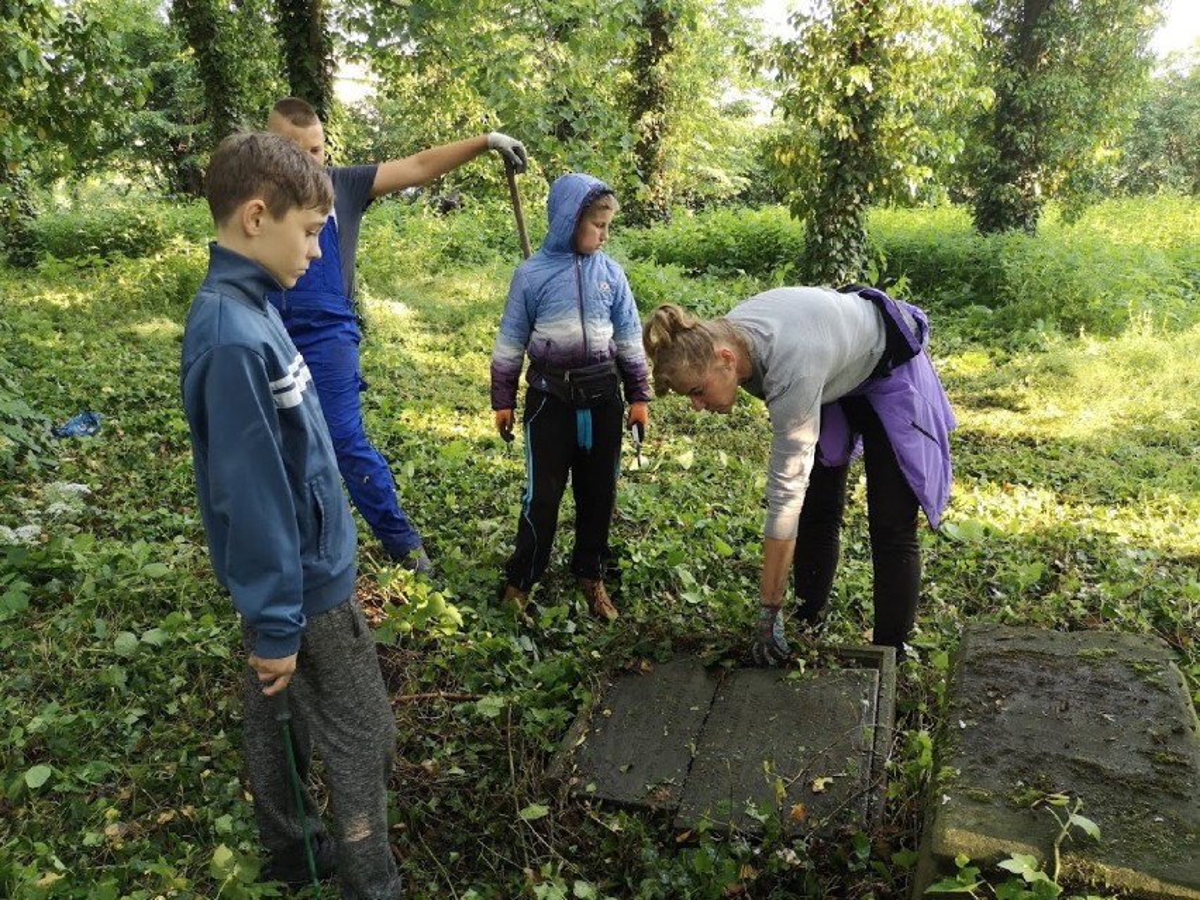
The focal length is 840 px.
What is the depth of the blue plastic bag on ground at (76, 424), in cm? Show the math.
Edge pixels: (52, 430), (101, 426)
True size: about 32.5 cm
Size in pixels = sqrt((101 - 52)^2 + (430 - 426)^2) = 49 px
Distance = focal length * true size / size in pixels = 840 * 32.5 / 49 = 557.1 cm
